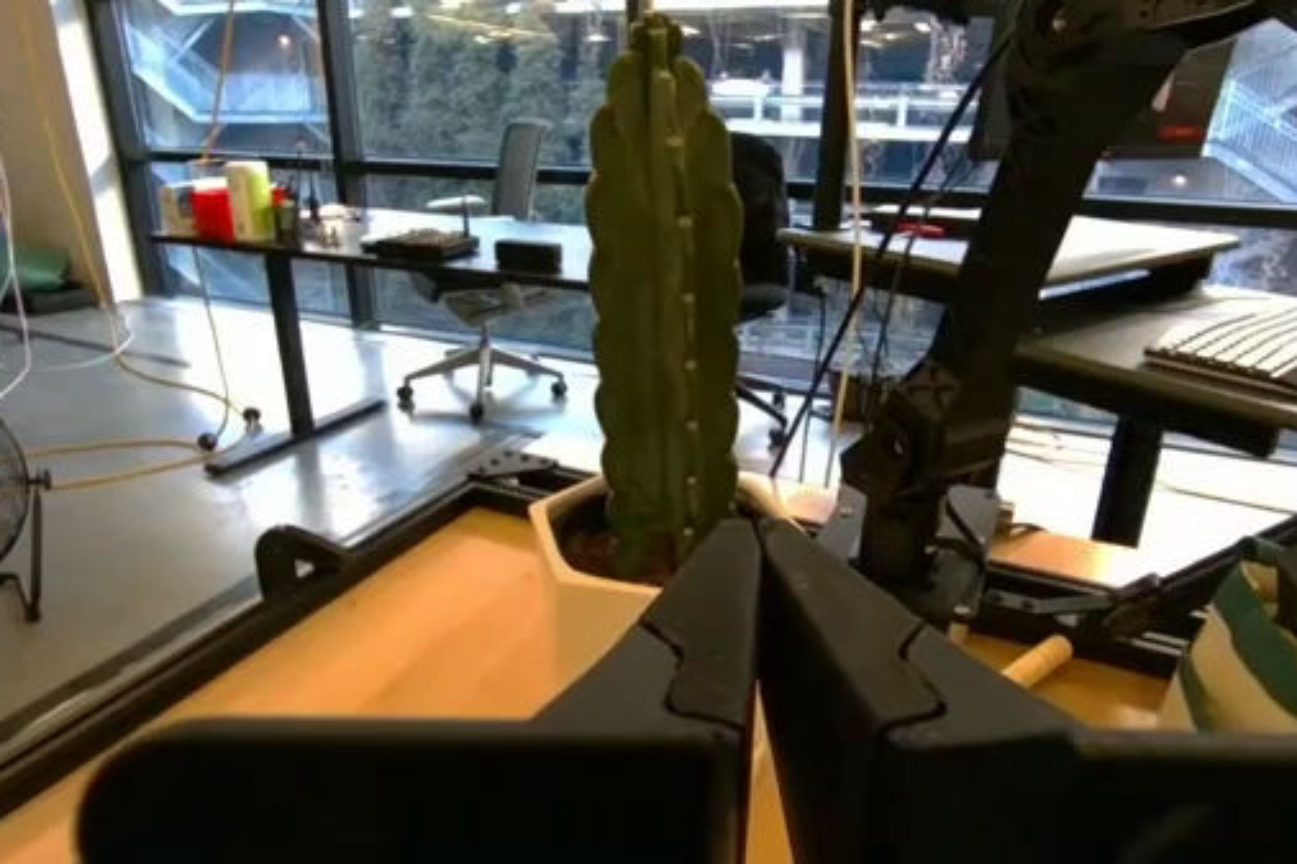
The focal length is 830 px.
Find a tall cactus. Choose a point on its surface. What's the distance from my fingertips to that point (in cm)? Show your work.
Where the fingertips would meet: at (748, 556), depth ≈ 11.0 cm
Tall cactus: at (660, 198), depth ≈ 34.5 cm
Ahead = object depth - fingertip depth = 34.5 - 11.0 = 23.5 cm
Right of the fingertips ≈ -1.5 cm
Down from the fingertips ≈ -10.7 cm
Straight-line distance = √(ahead² + right² + down²) = √(23.5² + (-1.5)² + (-10.7)²) = 25.9 cm
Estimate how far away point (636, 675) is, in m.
0.07
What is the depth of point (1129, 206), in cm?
283.4
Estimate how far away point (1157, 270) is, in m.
1.28
